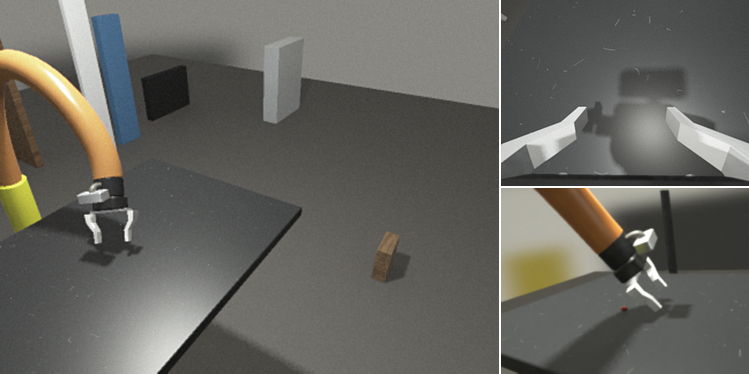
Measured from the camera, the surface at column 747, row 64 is five inches away.
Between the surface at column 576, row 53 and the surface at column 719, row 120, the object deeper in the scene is the surface at column 576, row 53.
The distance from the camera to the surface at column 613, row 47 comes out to seven inches.
